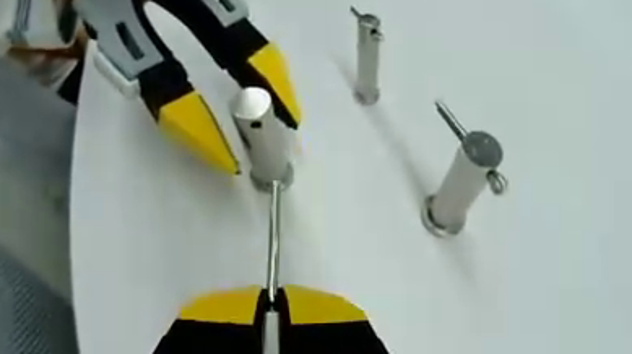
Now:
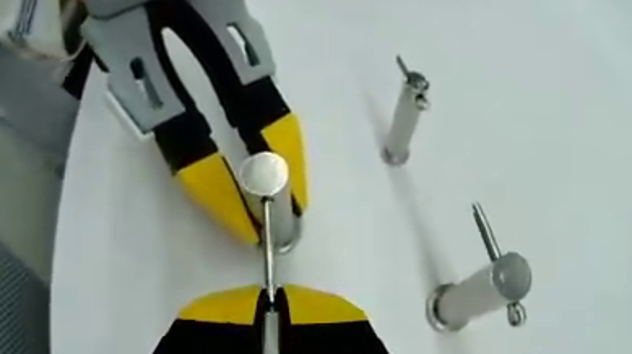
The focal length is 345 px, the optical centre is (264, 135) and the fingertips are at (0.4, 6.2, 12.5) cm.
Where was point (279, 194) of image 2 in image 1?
[265, 117]
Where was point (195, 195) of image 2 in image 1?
[179, 128]
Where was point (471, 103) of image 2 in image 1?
[432, 45]
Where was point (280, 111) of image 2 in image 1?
[260, 42]
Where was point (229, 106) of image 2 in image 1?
[215, 51]
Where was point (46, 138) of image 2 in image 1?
[50, 144]
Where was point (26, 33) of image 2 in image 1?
[24, 29]
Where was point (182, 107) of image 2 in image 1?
[162, 57]
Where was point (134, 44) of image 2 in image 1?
[118, 11]
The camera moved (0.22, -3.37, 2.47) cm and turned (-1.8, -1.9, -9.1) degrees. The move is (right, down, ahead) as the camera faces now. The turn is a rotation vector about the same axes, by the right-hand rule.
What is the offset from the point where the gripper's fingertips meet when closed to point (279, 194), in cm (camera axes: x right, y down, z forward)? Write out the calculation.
Same point in image 1: (265, 117)
Lens distortion: small
Corrected for the turn = (265, 117) rotated by (1.8, 1.9, 9.1) degrees = (280, 107)
Disparity in y = 107 - 194 = -87 px
Pixels from centre = 107 - 135 = -28 px
Depth = (focal length × move down - pixels from centre × move ahead) / disparity = (345 × (-3.37) - (-28) × 2.47) / (-87) = (-1162.65 - (-69.16)) / (-87) = -1093.49 / (-87) = 12.6 cm
Right of the camera = (x - centre x) × depth / focal length = (279 - 264) × 12.6 / 345 = 0.5 cm
Down from the camera = (y - centre y) × depth / focal length = (194 - 135) × 12.6 / 345 = 2.2 cm
From the fingertips = (right, down, depth) - fingertips = (0.5, 2.2, 12.6) - (0.4, 6.2, 12.5) = (0.1, -4.0, 0.1) cm
If I closed now, would that point be between the fingertips? no
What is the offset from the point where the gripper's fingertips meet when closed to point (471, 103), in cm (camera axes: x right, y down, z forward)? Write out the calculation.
Same point in image 1: (432, 45)
Lens distortion: large, but it mostly cancels out here
Corrected for the turn = (432, 45) rotated by (1.8, 1.9, 9.1) degrees = (461, 61)
Disparity in y = 61 - 103 = -42 px
Pixels from centre = 61 - 135 = -74 px
Depth = (focal length × move down - pixels from centre × move ahead) / disparity = (345 × (-3.37) - (-74) × 2.47) / (-42) = (-1162.65 - (-182.78)) / (-42) = -979.87 / (-42) = 23.3 cm
Right of the camera ≈ 16.1 cm
Down from the camera ≈ -2.5 cm
From the fingertips = (right, down, depth) - fingertips = (16.1, -2.5, 23.3) - (0.4, 6.2, 12.5) = (15.7, -8.7, 10.8) cm
If I closed now, would that point be between the fingertips? no
